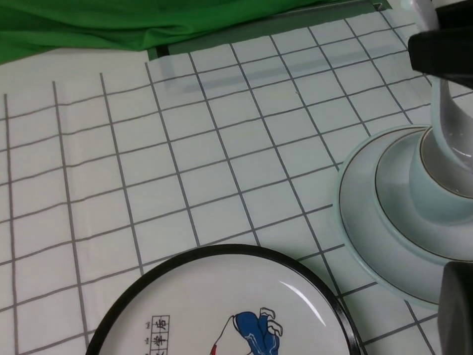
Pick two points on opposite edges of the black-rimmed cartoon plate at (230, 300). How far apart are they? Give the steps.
Real size ≈ 15.9 cm
Edges: (117, 299), (336, 299)
Size in the image = 336 - 117 = 219 px
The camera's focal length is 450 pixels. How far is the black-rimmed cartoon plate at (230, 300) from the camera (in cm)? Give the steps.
Distance = focal length · real size / size in the image = 450 · 15.9 / 219 = 32.7 cm
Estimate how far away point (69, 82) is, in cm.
46.8
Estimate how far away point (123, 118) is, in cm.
44.7
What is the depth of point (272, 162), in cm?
42.8
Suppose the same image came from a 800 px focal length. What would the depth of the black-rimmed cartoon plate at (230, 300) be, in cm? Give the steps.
Distance = focal length · real size / size in the image = 800 · 15.9 / 219 = 58.1 cm
